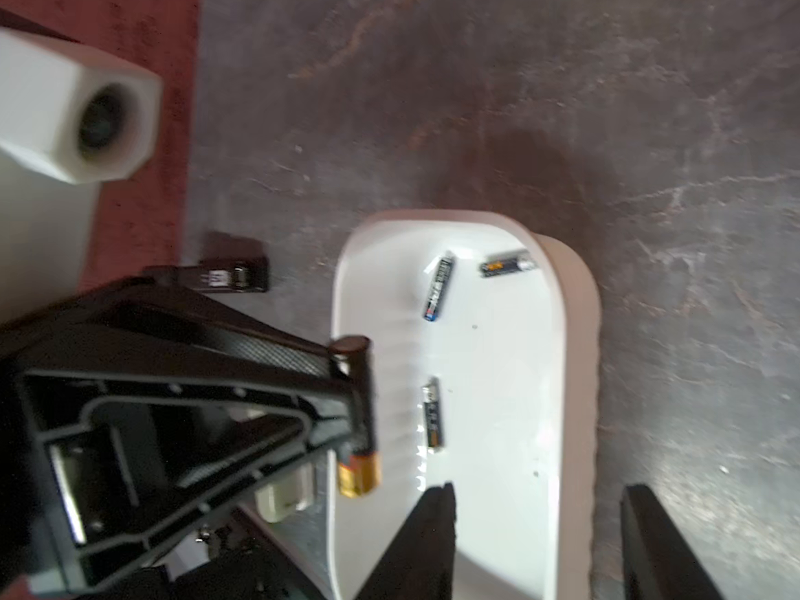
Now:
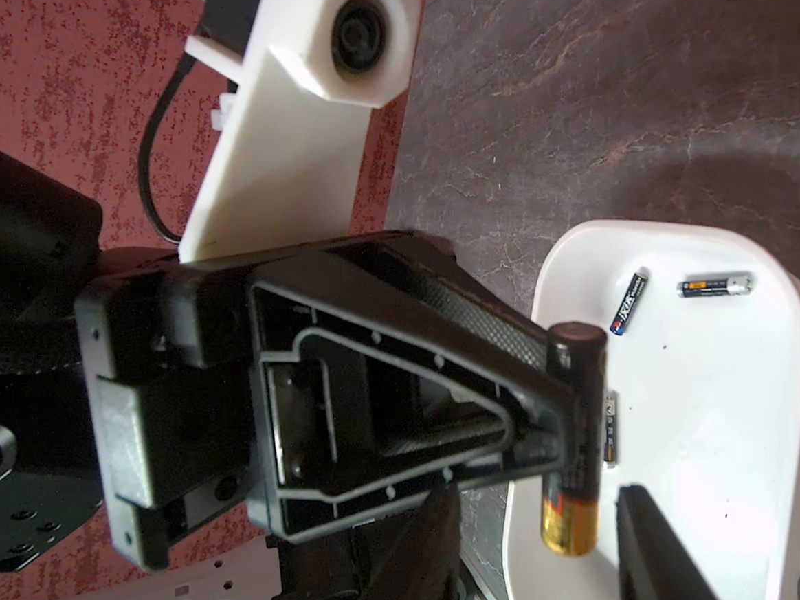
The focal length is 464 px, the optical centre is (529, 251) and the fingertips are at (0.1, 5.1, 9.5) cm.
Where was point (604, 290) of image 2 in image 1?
[414, 278]
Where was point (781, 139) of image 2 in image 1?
[554, 120]
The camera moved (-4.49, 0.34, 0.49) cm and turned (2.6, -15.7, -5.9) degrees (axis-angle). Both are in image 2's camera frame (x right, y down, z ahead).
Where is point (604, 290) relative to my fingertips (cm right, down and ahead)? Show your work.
Match in image 1: (414, 278)
Lens distortion: small
Without the rotation = (414, 278) rotated by (-2.6, 15.7, 5.9) degrees = (540, 293)
Disparity in x = 540 - 604 = -64 px
Pixels from centre = 540 - 529 = 11 px
Depth = (focal length * move right - pixels from centre * move ahead) / disparity = (464 * (-4.49) - 11 * 0.49) / (-64) = (-2083.36 - 5.39) / (-64) = -2088.75 / (-64) = 32.6 cm
Right of the camera = (x - centre x) * depth / focal length = (604 - 529) * 32.6 / 464 = 5.3 cm
Down from the camera = (y - centre y) * depth / focal length = (290 - 251) * 32.6 / 464 = 2.7 cm
Offset = (right, down, depth) - fingertips = (5.3, 2.7, 32.6) - (0.1, 5.1, 9.5) = (5.2, -2.4, 23.1) cm
Between the fingers? no
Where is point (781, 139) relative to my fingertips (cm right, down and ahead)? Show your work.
Match in image 1: (554, 120)
Lens distortion: small
Without the rotation = (554, 120) rotated by (-2.6, 15.7, 5.9) degrees = (699, 146)
Disparity in x = 699 - 781 = -82 px
Pixels from centre = 699 - 529 = 170 px
Depth = (focal length * move right - pixels from centre * move ahead) / disparity = (464 * (-4.49) - 170 * 0.49) / (-82) = (-2083.36 - 83.3) / (-82) = -2166.66 / (-82) = 26.4 cm
Right of the camera ≈ 14.4 cm
Down from the camera ≈ -5.9 cm
Offset = (right, down, depth) - fingertips = (14.4, -5.9, 26.4) - (0.1, 5.1, 9.5) = (14.3, -11.0, 16.9) cm
Between the fingers? no
